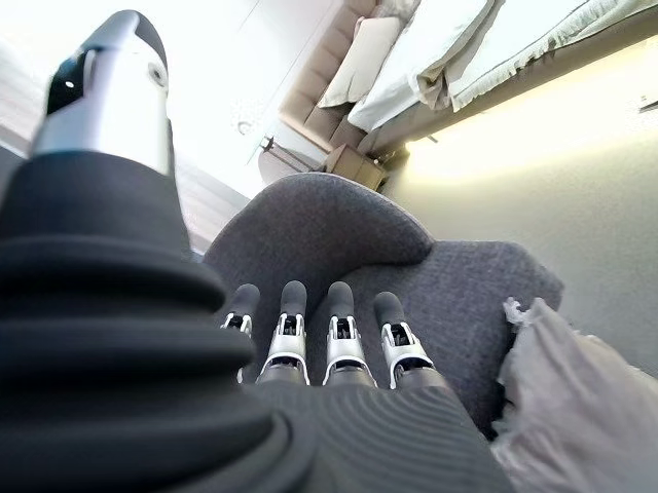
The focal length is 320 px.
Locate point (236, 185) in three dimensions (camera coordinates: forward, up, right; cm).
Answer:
(206.6, 27.9, -46.5)

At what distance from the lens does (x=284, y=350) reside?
126 mm

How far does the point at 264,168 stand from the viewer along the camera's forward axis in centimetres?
220.1

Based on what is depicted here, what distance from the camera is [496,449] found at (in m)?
0.43

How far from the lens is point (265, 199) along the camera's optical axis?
921mm

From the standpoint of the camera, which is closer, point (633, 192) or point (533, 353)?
point (533, 353)

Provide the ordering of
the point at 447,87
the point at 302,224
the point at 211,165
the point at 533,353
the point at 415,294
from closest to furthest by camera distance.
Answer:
the point at 533,353
the point at 415,294
the point at 302,224
the point at 447,87
the point at 211,165

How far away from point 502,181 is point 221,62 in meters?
1.68

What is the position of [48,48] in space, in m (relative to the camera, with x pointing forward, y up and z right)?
(1.745, 0.959, -1.387)

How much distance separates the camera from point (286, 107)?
215.7 cm

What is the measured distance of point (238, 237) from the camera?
0.98 m

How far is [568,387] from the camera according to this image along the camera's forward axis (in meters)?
0.40

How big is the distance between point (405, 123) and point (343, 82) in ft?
2.11

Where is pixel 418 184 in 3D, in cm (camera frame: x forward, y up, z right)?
(175.1, 24.0, 59.6)

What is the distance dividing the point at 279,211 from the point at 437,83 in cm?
91.9

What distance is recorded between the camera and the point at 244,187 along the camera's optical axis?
2.09m

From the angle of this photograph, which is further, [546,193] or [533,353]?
[546,193]

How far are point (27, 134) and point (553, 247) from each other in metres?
2.30

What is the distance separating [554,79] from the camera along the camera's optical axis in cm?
102.1

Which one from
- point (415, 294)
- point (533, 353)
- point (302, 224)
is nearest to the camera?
point (533, 353)

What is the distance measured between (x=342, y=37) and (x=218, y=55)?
0.88 meters

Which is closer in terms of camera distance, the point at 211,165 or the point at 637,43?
the point at 637,43

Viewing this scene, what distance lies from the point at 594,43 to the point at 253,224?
105.0 cm
